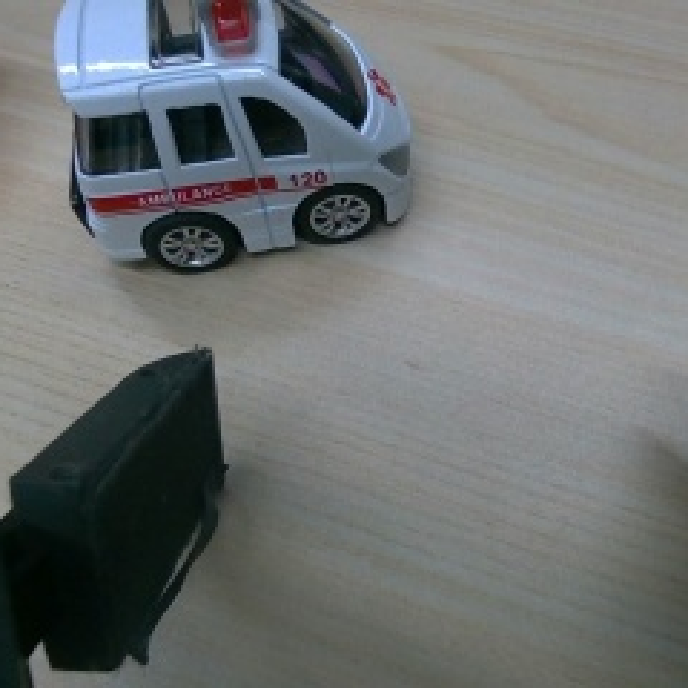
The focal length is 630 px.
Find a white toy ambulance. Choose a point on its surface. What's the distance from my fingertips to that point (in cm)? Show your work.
Where the fingertips would meet: at (455, 379), depth ≈ 11.2 cm
White toy ambulance: at (245, 124), depth ≈ 10.1 cm
Forward = object depth − fingertip depth = 10.1 − 11.2 = -1.1 cm
Right of the fingertips ≈ -3.5 cm
Down from the fingertips ≈ -4.2 cm
Distance = √(forward² + right² + down²) = √((-1.1)² + (-3.5)² + (-4.2)²) = 5.6 cm
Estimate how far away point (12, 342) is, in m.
0.12
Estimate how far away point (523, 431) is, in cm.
10.6
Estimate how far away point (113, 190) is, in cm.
10.4
